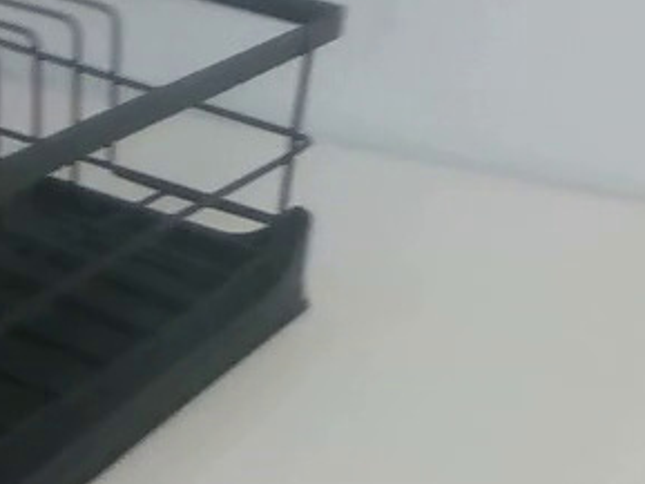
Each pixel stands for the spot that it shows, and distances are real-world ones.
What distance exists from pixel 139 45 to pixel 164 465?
0.370m

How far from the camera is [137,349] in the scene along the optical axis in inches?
18.43

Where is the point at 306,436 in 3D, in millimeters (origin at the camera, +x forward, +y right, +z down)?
(498, -6, 72)

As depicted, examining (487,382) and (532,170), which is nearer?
(487,382)

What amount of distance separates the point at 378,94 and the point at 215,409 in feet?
0.987

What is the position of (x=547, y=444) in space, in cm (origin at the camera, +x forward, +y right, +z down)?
(51.5, 8.5, 7.7)

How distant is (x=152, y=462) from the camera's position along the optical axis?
0.466 metres

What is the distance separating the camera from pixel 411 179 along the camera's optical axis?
2.512 ft

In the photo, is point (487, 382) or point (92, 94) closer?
point (487, 382)

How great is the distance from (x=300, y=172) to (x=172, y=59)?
101mm

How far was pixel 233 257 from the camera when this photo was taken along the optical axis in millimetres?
558

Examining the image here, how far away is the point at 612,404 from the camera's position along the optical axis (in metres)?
0.553

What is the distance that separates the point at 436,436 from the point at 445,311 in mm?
112

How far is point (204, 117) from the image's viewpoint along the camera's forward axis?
794 millimetres

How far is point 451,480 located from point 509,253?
0.225 metres

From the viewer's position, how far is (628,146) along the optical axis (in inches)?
29.09

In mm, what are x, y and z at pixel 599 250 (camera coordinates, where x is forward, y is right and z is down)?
(702, 140, 5)

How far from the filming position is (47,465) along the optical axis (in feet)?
1.377

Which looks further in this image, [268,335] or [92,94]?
[92,94]

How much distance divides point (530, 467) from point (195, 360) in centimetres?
13.1

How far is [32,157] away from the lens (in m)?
0.375
